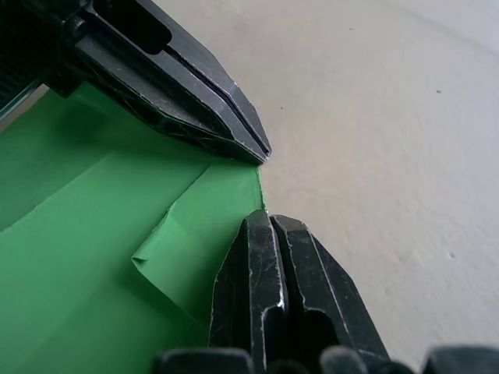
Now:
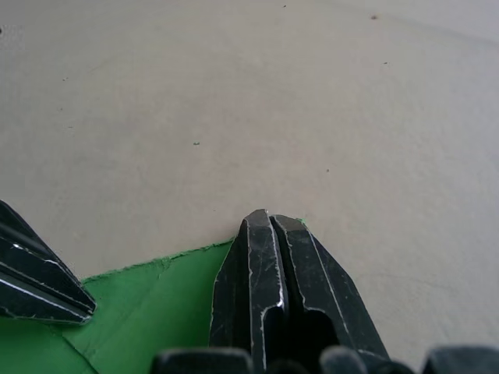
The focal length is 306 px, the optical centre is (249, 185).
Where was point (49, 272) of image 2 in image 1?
moved
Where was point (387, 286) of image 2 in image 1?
[306, 184]
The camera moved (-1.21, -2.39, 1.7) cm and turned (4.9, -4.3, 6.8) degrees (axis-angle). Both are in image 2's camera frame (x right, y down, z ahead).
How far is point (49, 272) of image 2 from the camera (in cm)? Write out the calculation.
Same point in image 1: it moved, so can't triangulate
Depth ≈ 8.7 cm
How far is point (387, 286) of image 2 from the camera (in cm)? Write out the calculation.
Same point in image 1: (306, 184)
Lens distortion: small
Corrected for the turn = (306, 184) rotated by (-4.9, 4.3, -6.8) degrees = (331, 202)
Parallax in y = 202 - 286 = -84 px
Pixels from centre = 202 - 185 = 17 px
Depth = (focal length * move down - pixels from centre * move ahead) / parallax = (306 * (-2.39) - 17 * 1.7) / (-84) = (-731.34 - 28.9) / (-84) = -760.24 / (-84) = 9.1 cm
